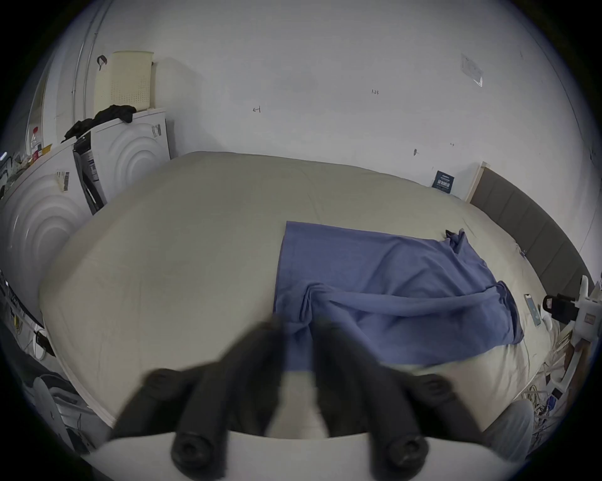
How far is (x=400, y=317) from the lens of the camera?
23.6 centimetres

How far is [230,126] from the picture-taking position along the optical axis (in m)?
0.873

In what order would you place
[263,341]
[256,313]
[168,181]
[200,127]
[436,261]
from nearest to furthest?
[263,341] → [256,313] → [436,261] → [168,181] → [200,127]

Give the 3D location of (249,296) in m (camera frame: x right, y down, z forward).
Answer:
(-0.078, 0.084, 0.253)

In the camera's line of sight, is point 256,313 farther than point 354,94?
No

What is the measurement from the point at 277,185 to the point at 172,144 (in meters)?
1.055

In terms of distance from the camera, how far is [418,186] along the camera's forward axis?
2.699ft

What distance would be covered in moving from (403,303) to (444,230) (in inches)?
16.97

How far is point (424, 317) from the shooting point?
235mm

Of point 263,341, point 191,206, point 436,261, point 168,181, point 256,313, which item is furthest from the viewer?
point 168,181

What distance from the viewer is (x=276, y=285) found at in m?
0.275

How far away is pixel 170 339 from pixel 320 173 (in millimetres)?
737

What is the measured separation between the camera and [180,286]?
0.800 ft

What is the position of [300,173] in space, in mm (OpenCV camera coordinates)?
(-6, -274, 682)

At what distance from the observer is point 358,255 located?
34.2 centimetres

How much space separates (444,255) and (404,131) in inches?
32.70

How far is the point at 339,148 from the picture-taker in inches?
36.32

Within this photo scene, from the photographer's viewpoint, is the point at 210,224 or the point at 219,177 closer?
the point at 210,224

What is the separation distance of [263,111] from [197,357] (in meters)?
1.094

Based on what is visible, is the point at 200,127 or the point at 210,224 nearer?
the point at 210,224

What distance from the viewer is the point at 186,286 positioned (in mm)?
246

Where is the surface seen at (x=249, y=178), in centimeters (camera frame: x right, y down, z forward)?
(-18.6, -22.6, 59.3)

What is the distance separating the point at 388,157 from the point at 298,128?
561 millimetres
